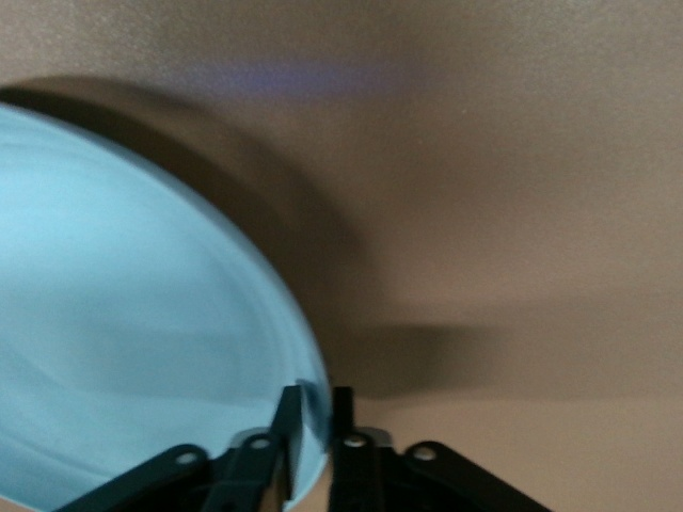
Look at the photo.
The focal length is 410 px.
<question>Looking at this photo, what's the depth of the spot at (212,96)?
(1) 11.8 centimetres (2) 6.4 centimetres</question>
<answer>1</answer>
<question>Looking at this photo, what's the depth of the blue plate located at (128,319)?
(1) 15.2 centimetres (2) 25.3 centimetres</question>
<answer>1</answer>
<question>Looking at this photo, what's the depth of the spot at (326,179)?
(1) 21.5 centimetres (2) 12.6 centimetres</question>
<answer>2</answer>
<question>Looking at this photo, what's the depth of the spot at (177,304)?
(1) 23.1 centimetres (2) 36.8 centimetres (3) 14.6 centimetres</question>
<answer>3</answer>
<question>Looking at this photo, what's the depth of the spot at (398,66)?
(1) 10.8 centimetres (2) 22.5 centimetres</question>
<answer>1</answer>
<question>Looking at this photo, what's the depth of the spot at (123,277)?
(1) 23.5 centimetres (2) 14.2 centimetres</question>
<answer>2</answer>
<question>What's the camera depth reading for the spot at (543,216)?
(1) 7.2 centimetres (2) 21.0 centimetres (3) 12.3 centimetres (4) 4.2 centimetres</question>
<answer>3</answer>
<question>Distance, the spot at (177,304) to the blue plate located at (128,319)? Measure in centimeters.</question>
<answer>2.3 centimetres</answer>
